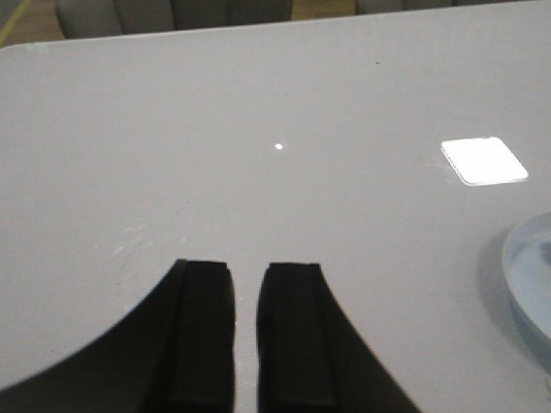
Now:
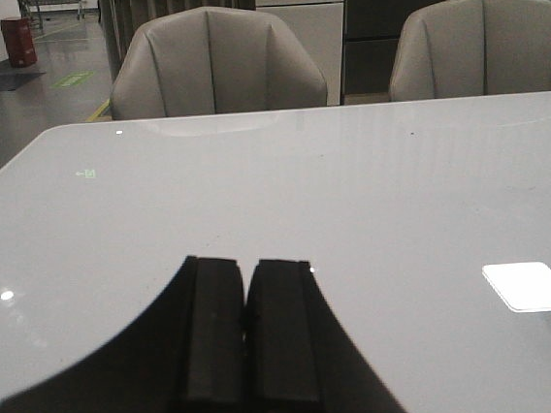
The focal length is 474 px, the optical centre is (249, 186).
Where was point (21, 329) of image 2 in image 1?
hidden
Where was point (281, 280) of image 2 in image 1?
on the gripper
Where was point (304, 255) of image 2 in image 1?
hidden
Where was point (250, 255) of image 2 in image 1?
hidden
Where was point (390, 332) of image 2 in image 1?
hidden
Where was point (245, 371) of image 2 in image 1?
on the gripper
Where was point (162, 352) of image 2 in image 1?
on the gripper
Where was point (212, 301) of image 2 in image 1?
on the gripper
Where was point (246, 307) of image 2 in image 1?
on the gripper
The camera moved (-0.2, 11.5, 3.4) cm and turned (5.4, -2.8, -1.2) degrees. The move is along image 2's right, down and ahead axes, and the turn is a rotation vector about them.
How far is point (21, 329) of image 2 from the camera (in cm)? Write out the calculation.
Match in image 1: hidden, so can't triangulate
Estimated depth ~ 36.4 cm
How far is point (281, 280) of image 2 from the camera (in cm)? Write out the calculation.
Match in image 1: it moves with the camera, so can't triangulate
Estimated depth ~ 10.1 cm
